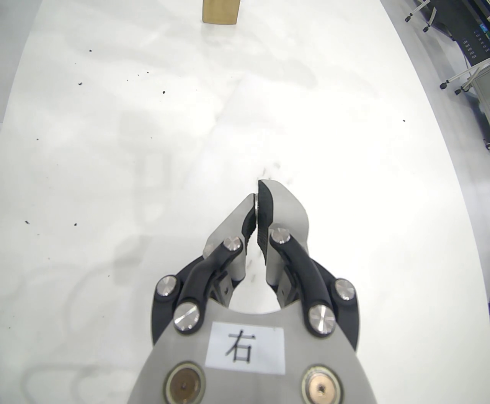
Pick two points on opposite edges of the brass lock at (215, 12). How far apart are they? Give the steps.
Real size ≈ 4.4 cm
Opposite edges: (202, 12), (238, 12)
Apparent size = 238 − 202 = 36 px
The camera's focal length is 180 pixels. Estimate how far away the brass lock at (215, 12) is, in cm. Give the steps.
Depth = focal length × real size / apparent size = 180 × 4.4 / 36 = 22.0 cm
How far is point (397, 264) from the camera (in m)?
0.208
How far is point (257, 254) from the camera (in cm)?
17.0
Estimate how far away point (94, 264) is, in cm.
14.0
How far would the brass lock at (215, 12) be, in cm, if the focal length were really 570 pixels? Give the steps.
Depth = focal length × real size / apparent size = 570 × 4.4 / 36 = 69.7 cm
